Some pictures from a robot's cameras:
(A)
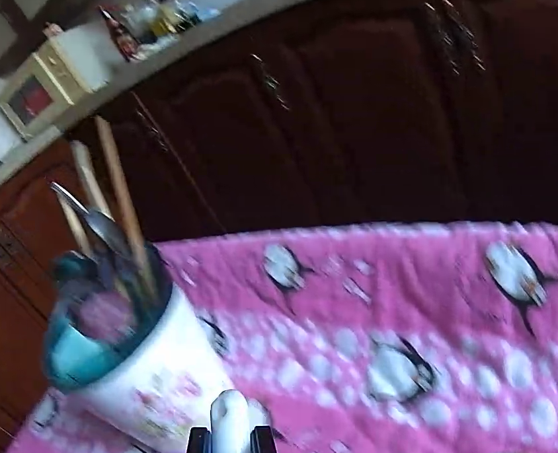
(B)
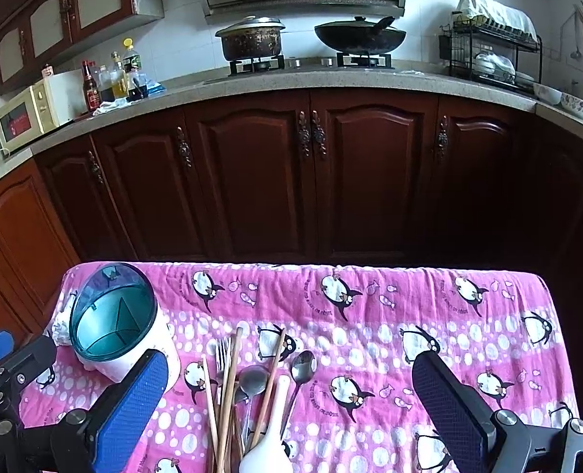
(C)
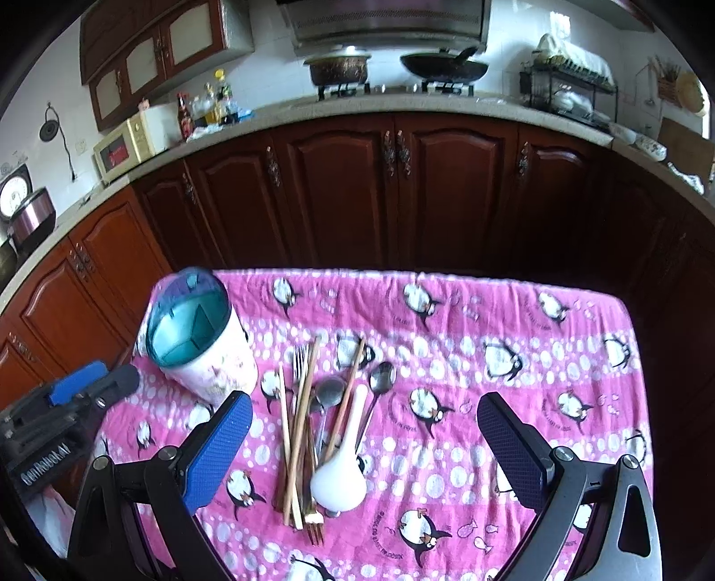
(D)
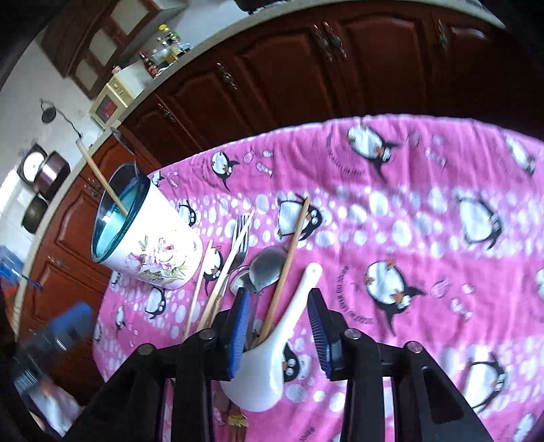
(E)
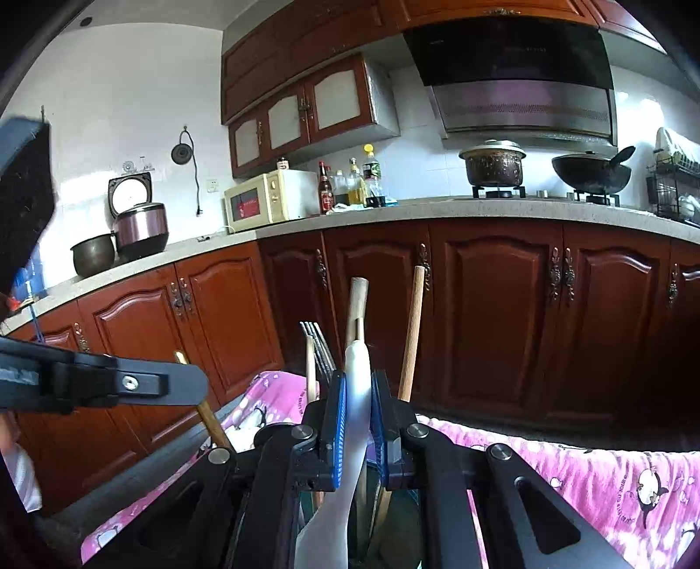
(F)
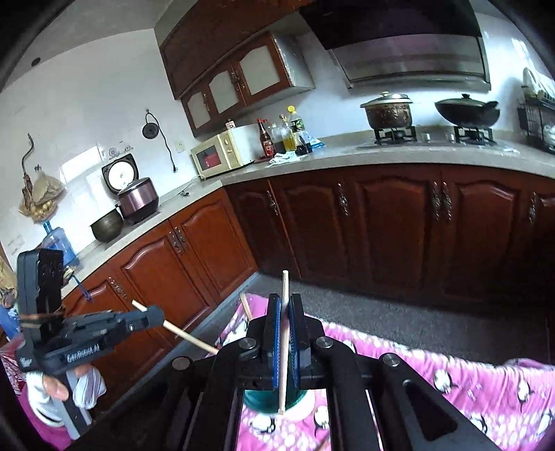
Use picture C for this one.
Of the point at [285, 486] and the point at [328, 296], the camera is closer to the point at [285, 486].
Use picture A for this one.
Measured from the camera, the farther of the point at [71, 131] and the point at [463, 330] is the point at [71, 131].
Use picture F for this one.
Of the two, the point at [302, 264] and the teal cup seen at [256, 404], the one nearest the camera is the teal cup seen at [256, 404].
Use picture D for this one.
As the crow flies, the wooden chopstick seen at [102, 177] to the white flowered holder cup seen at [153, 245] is 13.9 cm.
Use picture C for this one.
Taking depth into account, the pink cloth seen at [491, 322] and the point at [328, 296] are 22.3 cm apart.
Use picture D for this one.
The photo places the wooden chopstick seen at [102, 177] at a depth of 20.2 cm.
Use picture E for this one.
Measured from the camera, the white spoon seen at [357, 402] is 10.8 cm away.
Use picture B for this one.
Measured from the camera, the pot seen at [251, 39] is 86.7 cm away.
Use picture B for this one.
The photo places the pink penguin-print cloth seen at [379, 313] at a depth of 37.7 cm.
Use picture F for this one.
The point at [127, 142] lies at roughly 117.7 cm from the camera.
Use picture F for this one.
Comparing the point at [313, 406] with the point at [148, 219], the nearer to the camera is the point at [313, 406].
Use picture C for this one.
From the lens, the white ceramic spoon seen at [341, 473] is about 24.2 cm away.
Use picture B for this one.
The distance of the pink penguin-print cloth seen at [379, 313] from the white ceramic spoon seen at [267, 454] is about 22.7 cm.
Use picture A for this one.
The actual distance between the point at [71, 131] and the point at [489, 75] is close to 121.0 cm.
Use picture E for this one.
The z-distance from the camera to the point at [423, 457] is 6.9 cm.
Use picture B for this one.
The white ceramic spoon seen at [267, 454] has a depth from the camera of 24.8 cm.
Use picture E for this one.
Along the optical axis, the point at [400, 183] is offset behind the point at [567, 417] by 61.7 cm.
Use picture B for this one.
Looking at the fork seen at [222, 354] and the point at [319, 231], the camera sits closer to the fork seen at [222, 354].
